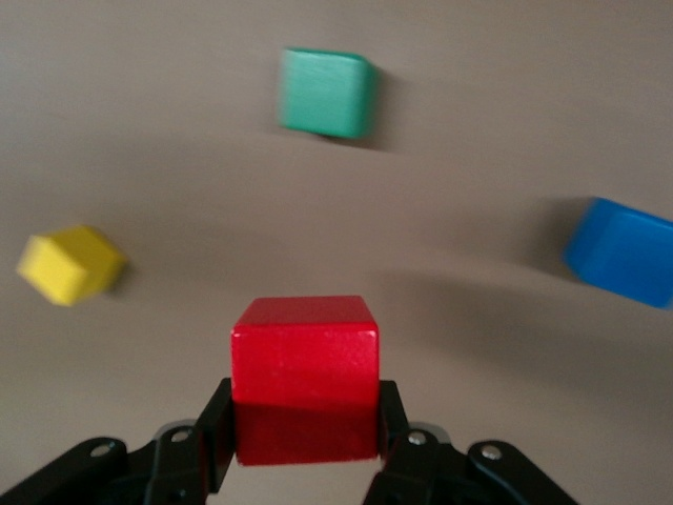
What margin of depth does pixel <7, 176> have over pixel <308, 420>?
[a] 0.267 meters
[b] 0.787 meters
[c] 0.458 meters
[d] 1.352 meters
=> [a]
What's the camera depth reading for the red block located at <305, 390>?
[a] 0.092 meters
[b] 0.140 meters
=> [b]
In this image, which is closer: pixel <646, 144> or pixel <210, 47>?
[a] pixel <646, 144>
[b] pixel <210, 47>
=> [a]
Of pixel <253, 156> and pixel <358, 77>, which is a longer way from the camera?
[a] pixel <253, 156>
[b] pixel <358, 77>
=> [a]
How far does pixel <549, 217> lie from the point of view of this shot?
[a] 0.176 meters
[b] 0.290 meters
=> [b]
